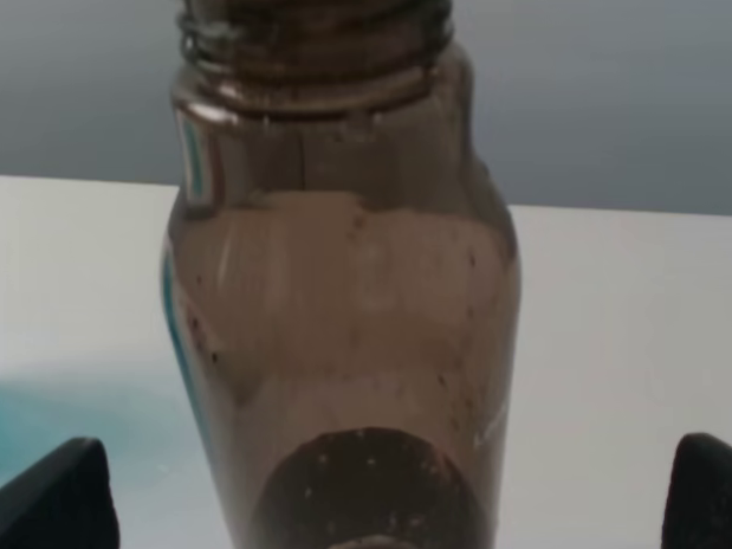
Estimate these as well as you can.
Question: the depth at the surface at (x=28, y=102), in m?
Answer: The depth is 0.594 meters.

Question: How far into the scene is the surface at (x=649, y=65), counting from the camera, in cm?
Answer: It's about 47.3 centimeters away.

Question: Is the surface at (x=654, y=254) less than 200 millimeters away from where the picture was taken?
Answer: No.

